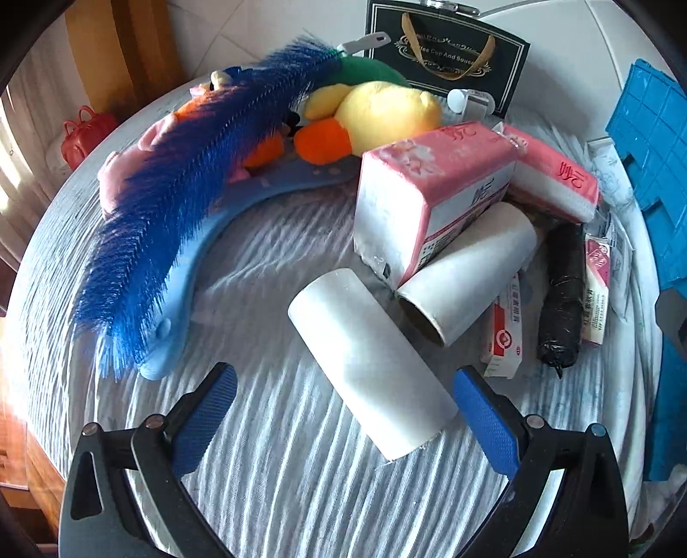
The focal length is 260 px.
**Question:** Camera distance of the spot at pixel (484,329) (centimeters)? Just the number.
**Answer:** 16.2

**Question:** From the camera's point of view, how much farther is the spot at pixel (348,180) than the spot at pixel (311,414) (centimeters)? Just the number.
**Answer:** 8.5

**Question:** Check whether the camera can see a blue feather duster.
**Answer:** yes

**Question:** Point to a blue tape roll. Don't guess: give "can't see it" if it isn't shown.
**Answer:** can't see it

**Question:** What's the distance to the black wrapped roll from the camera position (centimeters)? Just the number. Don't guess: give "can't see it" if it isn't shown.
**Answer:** 15.2

